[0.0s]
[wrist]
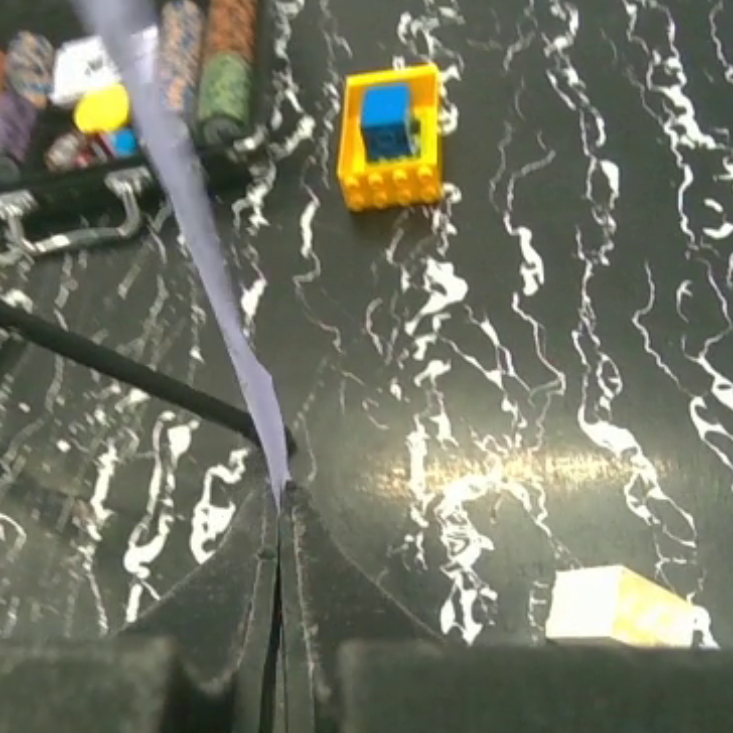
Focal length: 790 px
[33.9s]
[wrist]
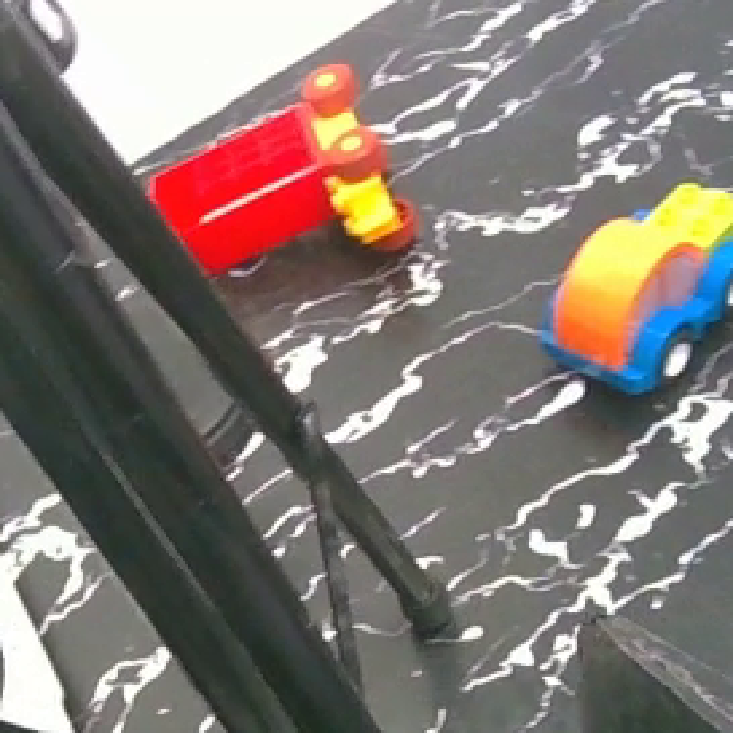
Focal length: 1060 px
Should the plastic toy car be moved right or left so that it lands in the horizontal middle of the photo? left
